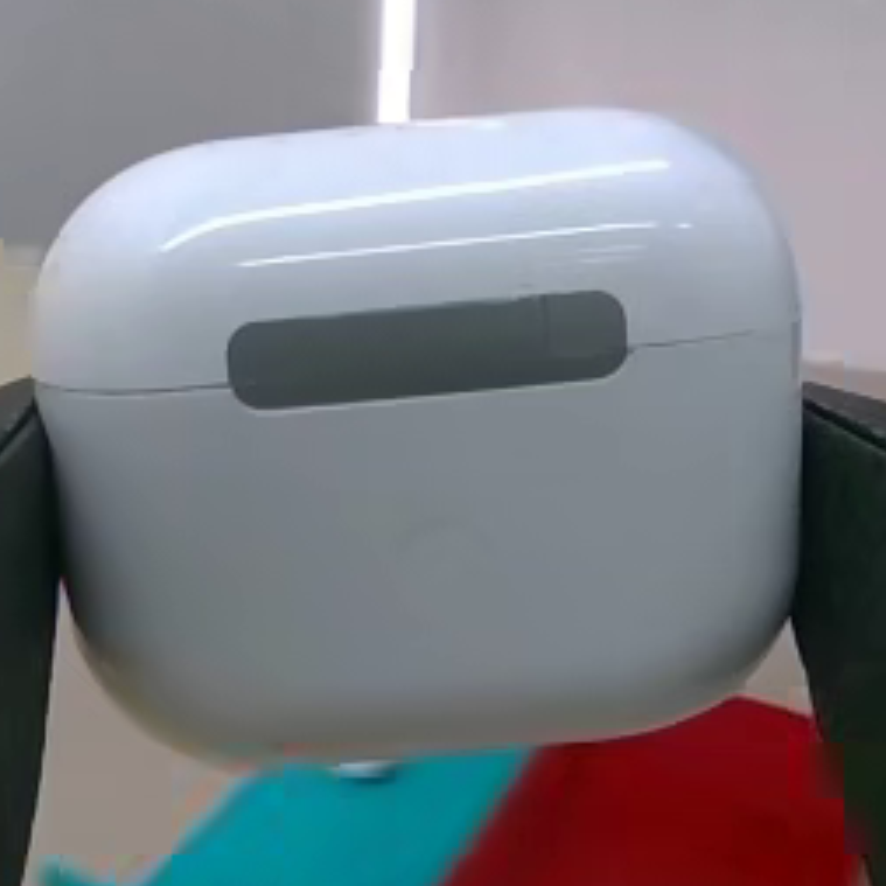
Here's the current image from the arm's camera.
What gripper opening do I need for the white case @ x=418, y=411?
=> Looks like 4.9 cm.
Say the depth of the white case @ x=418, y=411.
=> Approximately 8.8 cm.
